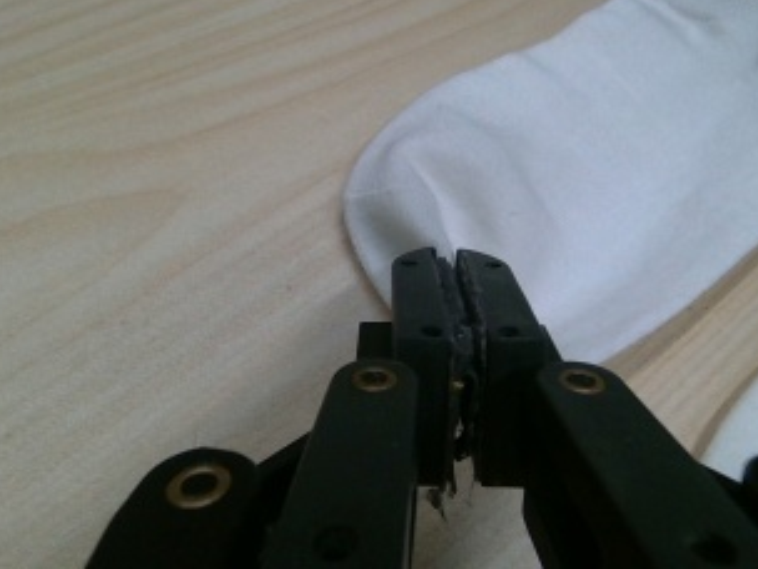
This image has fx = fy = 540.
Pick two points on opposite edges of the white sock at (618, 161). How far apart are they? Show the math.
True span ≈ 8.2 cm
Opposite edges: (541, 44), (702, 288)
Span in the image = √((702 - 541)² + (288 - 44)²) = 292 px
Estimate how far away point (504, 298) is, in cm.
8.2
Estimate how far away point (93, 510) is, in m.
0.091
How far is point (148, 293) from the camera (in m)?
0.110
